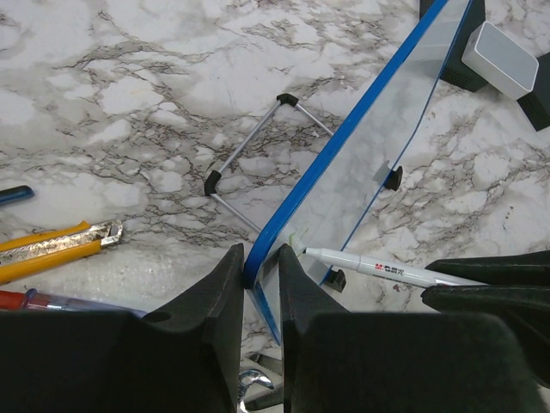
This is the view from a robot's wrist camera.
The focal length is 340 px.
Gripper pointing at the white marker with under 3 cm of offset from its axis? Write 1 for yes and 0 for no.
0
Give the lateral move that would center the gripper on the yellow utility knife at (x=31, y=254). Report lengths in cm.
19.2 cm left
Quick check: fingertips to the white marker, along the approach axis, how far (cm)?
0.8 cm
